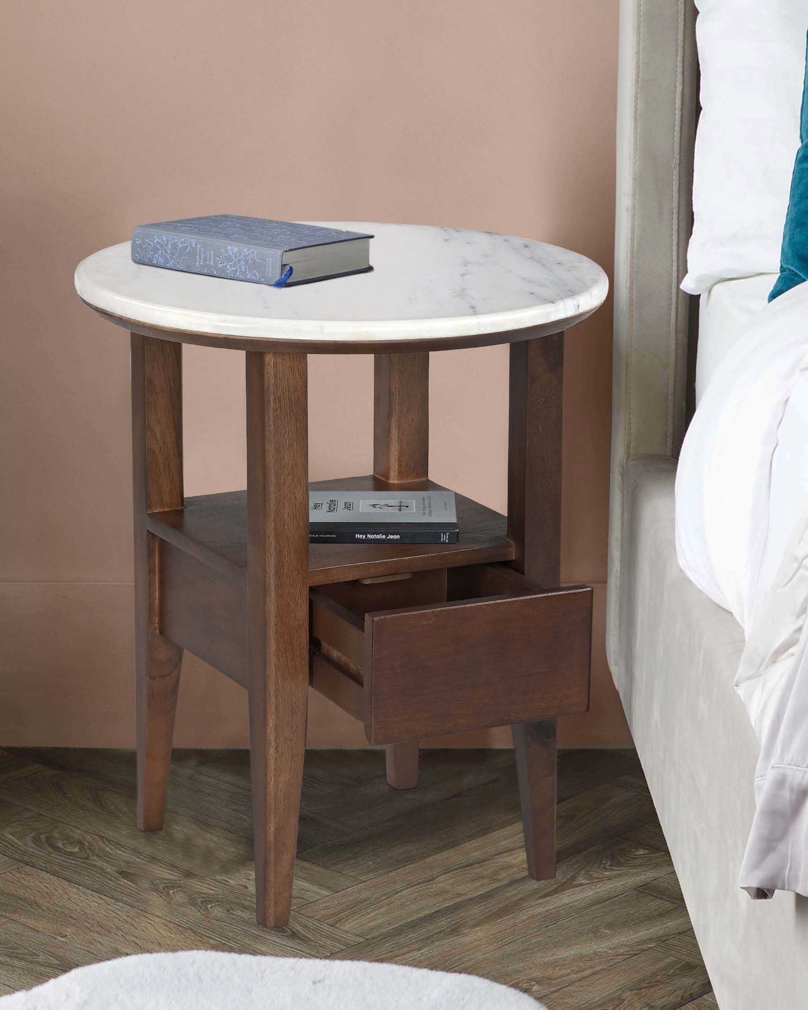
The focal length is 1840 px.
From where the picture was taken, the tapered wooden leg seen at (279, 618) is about 151 cm away.
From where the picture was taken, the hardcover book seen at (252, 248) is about 148 cm away.
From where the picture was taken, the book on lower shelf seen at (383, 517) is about 162 cm away.
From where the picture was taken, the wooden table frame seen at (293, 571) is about 150 cm away.
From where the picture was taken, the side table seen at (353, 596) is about 165 cm away.
